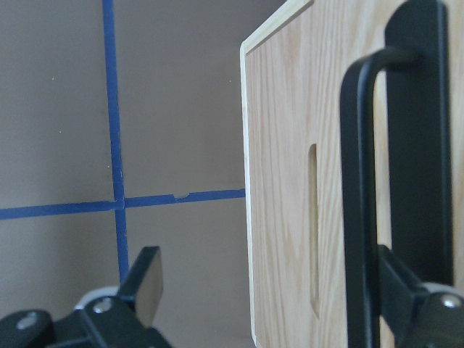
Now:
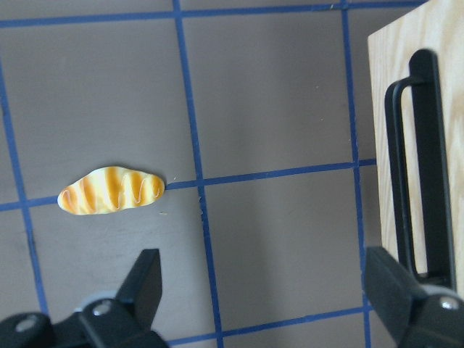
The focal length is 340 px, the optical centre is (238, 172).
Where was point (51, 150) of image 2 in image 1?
out of view
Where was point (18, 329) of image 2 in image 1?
on the gripper
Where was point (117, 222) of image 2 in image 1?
out of view
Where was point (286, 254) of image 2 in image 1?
out of view
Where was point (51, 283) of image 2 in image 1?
out of view
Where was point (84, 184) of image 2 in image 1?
out of view
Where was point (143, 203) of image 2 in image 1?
out of view
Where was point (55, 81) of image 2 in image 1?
out of view
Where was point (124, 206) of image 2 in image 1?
out of view
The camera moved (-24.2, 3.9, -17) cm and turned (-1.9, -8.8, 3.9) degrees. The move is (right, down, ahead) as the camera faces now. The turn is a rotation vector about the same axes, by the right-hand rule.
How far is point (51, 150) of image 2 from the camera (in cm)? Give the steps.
Match in image 1: out of view, so can't triangulate
Depth ~ 45.0 cm
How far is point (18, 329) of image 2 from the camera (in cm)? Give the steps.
Match in image 1: it moves with the camera, so can't triangulate
Depth ~ 8.9 cm
